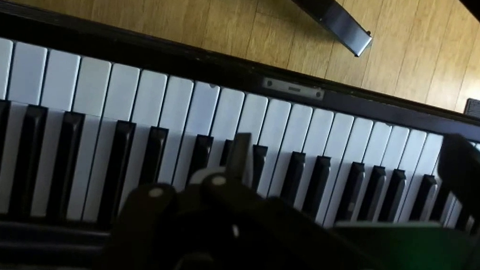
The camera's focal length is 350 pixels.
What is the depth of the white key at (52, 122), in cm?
29.8
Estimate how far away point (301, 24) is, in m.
1.072
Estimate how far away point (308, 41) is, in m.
1.087
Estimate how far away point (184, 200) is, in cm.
11.2
